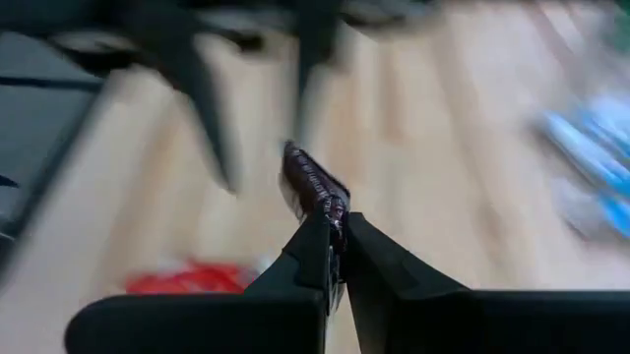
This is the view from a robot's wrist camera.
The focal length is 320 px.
The estimated depth of the black-and-silver candy seen at (313,185) from the camera is 12 centimetres.
Point (409,29) has a depth from the camera of 42 centimetres.
The actual distance between the black-and-silver candy seen at (313,185) and point (615,236) is close to 28 centimetres.
